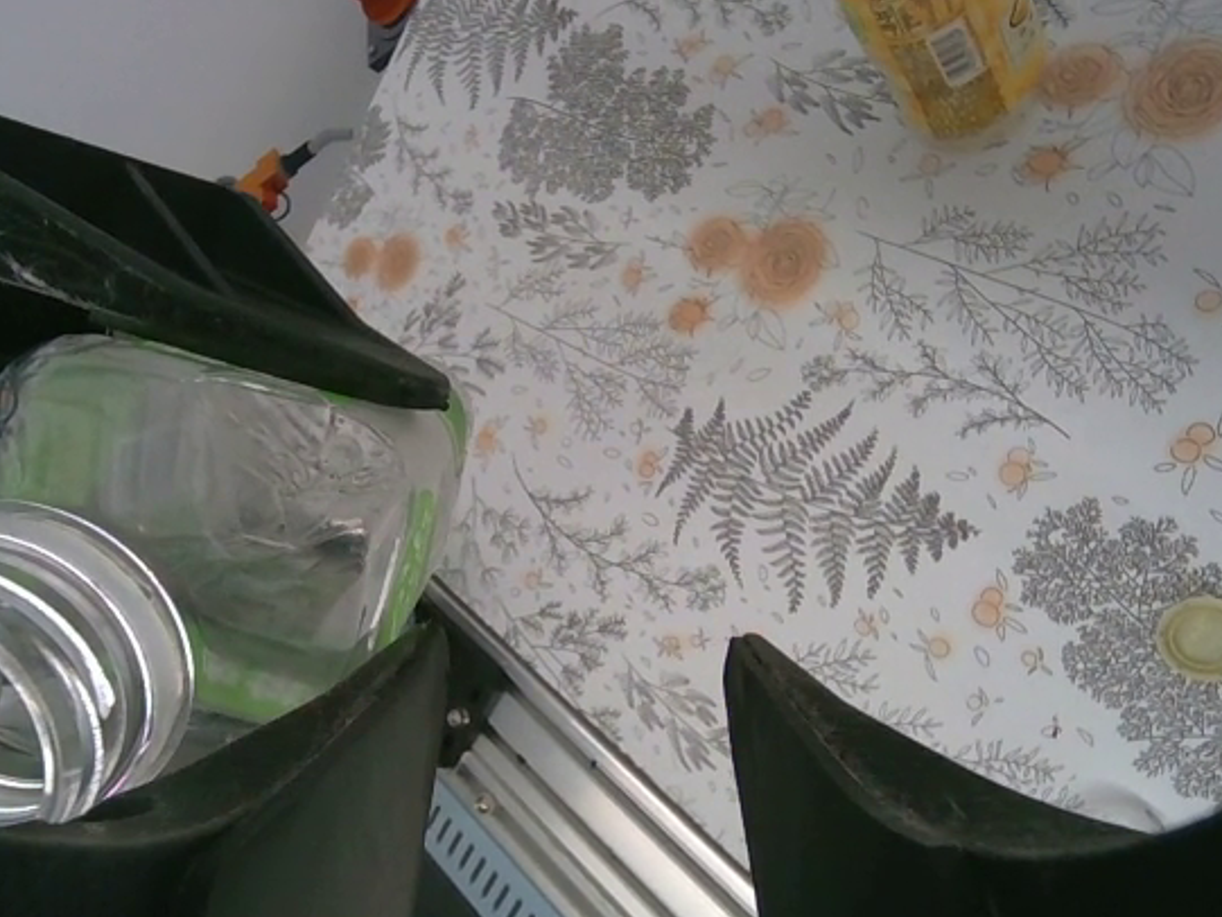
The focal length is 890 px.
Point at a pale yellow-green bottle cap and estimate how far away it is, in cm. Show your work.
Pixel: (1207, 635)
Endpoints: (1207, 597), (1207, 680)
Size in the image = 680 - 597 = 83 px
Actual size ~ 3.1 cm
Depth = focal length * actual size / size in the image = 890 * 3.1 / 83 = 33.2 cm
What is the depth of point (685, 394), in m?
0.466
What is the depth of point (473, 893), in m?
0.508
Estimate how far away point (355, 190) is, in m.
0.638
